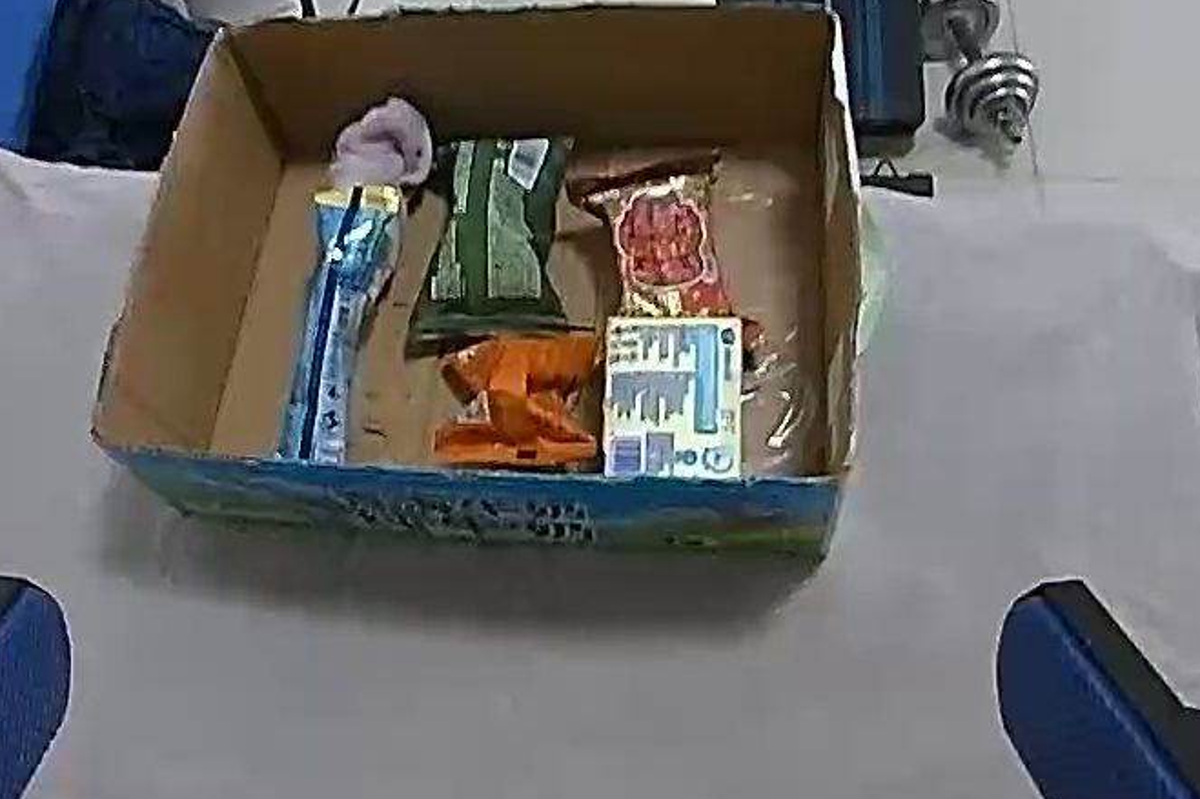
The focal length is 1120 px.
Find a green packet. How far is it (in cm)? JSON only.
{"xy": [492, 284], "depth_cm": 55.3}
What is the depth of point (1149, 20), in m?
1.548
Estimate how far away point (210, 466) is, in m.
0.459
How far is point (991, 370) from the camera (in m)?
0.528
